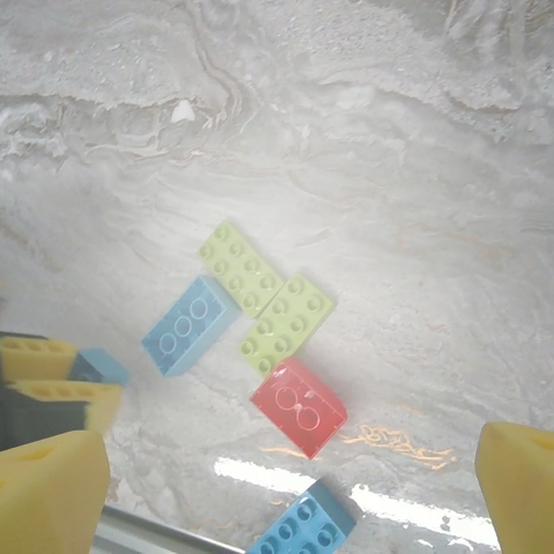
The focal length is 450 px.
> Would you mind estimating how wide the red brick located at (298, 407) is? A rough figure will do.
~2 inches
